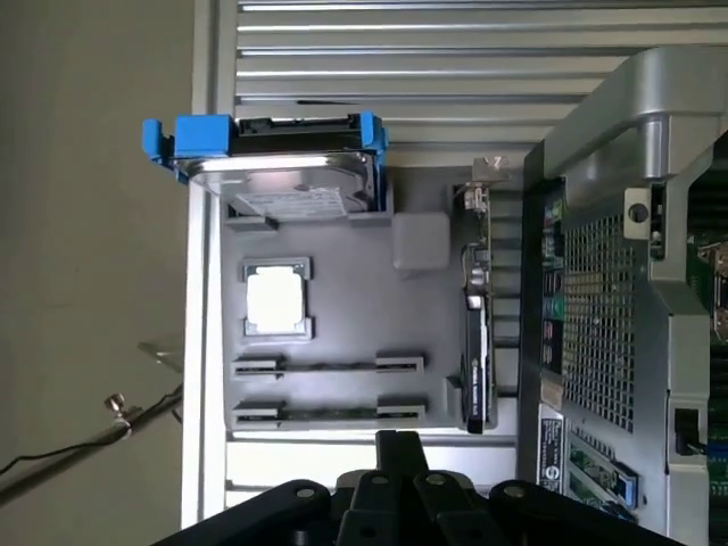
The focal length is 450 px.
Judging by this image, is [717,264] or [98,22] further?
[98,22]

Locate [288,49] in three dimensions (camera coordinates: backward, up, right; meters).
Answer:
(-0.381, 0.196, -0.064)

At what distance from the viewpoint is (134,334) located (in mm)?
1217

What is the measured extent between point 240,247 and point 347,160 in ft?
0.565

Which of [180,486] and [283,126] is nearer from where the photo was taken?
[283,126]

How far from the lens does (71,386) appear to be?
122.5 cm

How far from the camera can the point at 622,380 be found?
0.737 feet

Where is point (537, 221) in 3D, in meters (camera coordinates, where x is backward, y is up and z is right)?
(-0.345, 0.044, 0.135)

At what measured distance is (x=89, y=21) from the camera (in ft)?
4.164

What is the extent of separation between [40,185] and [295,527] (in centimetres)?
150.8

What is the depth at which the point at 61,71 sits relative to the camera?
127.1cm

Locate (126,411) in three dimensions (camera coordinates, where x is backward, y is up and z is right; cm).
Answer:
(-55.1, -16.5, -29.3)

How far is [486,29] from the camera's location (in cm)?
37.1

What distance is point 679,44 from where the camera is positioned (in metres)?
0.359

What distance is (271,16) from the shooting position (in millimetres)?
382

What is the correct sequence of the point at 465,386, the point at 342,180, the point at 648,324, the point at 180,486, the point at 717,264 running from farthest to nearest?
the point at 180,486 → the point at 717,264 → the point at 465,386 → the point at 342,180 → the point at 648,324

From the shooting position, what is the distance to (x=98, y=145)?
125.4 cm

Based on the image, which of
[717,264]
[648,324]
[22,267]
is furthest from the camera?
[22,267]

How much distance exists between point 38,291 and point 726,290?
4.911 feet

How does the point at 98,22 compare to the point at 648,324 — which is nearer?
the point at 648,324

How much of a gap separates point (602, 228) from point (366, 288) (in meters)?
0.172

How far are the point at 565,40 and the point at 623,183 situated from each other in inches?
8.09

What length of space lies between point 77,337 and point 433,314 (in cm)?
122.7
